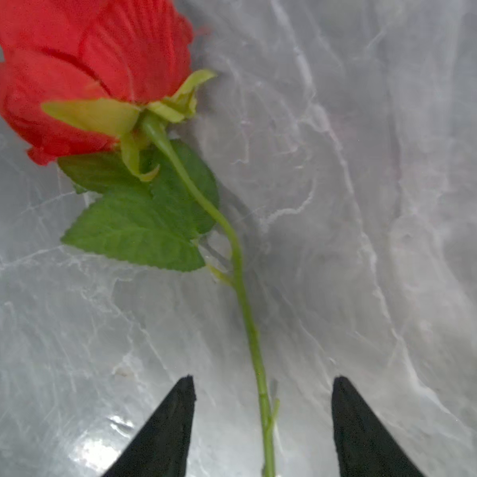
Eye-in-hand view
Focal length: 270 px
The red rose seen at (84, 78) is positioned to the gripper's left.
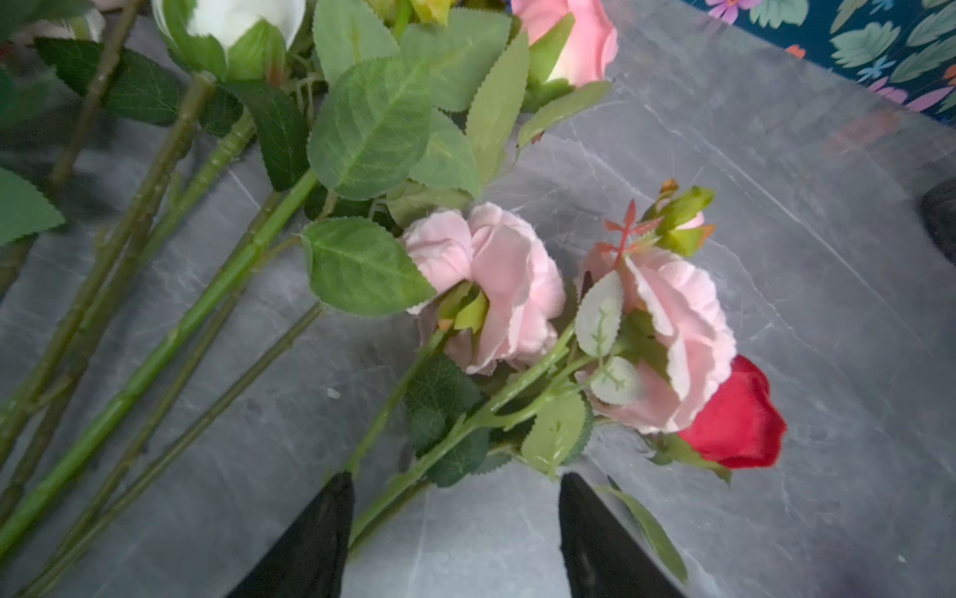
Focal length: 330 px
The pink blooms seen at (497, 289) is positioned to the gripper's right.
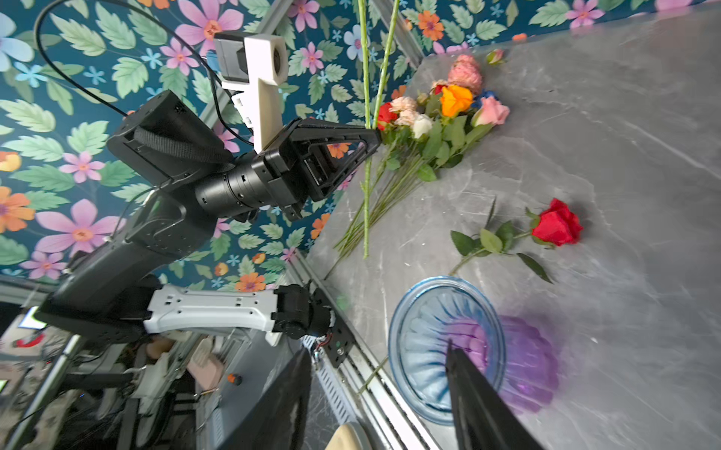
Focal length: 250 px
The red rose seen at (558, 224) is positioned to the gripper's right.
